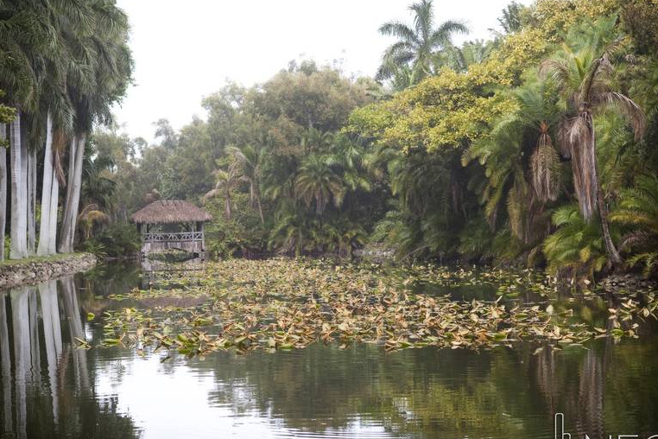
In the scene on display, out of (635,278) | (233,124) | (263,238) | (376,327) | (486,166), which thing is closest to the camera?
(376,327)

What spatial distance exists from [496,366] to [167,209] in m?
46.4

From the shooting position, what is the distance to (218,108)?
77504mm

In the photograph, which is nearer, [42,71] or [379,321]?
[379,321]

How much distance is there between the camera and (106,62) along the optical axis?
125ft

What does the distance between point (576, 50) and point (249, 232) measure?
117ft

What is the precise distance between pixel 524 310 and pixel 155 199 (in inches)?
2241

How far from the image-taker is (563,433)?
22.1 ft

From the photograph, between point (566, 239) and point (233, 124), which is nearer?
point (566, 239)

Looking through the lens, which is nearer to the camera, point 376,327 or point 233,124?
point 376,327

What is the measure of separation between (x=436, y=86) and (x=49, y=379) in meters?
26.9

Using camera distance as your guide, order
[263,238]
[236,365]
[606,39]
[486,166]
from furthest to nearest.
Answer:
[263,238] → [486,166] → [606,39] → [236,365]

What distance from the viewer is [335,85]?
58278 mm

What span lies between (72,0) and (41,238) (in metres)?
11.5

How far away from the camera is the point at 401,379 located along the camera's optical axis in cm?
947

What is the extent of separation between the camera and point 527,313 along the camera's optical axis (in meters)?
15.0

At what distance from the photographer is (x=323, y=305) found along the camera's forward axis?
18.1 m

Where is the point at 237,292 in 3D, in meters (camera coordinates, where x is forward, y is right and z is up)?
(21.67, -2.37, -1.88)

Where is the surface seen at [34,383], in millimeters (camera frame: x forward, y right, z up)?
(9486, -3302, -1839)

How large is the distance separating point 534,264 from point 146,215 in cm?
3146

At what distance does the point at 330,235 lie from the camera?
54.5m

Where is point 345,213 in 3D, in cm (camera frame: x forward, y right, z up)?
(5630, 113, 38)

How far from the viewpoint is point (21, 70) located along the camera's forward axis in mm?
23618
